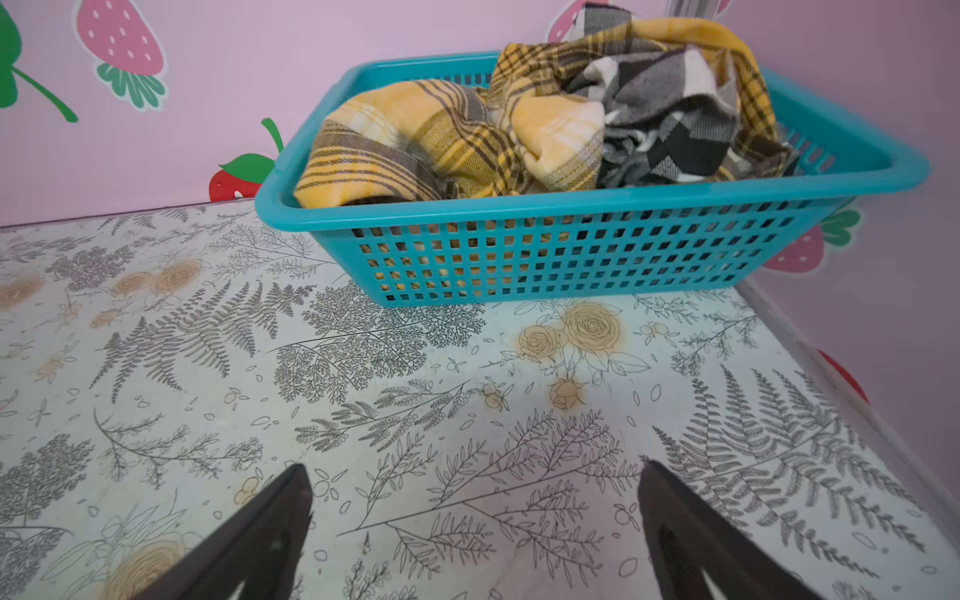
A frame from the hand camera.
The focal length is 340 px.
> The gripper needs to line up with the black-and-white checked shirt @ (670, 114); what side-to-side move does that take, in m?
right 0.102 meters
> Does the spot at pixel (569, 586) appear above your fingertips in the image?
no
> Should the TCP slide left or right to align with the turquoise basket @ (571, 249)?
right
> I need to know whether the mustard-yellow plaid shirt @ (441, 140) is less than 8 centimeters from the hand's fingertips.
no
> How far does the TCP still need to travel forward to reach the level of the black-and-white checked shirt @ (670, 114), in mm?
129 millimeters
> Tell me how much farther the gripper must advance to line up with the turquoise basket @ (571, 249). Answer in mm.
132 millimeters
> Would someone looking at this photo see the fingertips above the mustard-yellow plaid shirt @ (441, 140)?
no
